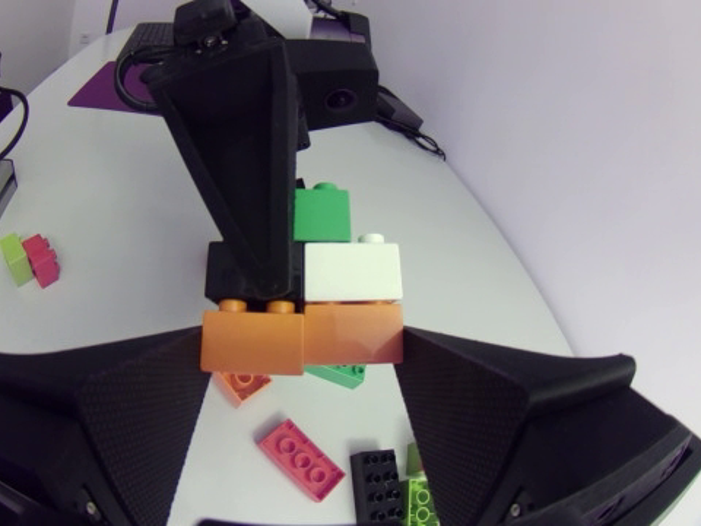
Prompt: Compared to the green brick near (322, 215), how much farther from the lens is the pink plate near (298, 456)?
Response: The depth of the pink plate near (298, 456) exceeds that of the green brick near (322, 215) by 8.8 centimeters.

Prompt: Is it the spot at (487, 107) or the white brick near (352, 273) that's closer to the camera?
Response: Measured from the camera, the closer of the spot at (487, 107) and the white brick near (352, 273) is the white brick near (352, 273).

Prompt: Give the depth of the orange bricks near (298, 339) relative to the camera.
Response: From the viewpoint of this photo, the orange bricks near (298, 339) is 10.4 centimeters away.

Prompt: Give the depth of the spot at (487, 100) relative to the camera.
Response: In camera coordinates, the spot at (487, 100) has a depth of 75.8 centimeters.

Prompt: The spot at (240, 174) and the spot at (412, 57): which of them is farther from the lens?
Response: Given the spot at (240, 174) and the spot at (412, 57), the farther one from the lens is the spot at (412, 57).

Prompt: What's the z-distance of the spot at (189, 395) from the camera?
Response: The camera sees the spot at (189, 395) at a depth of 8.8 centimeters.

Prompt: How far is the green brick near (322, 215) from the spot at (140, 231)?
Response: The segment joining the green brick near (322, 215) and the spot at (140, 231) has a length of 24.9 centimeters.

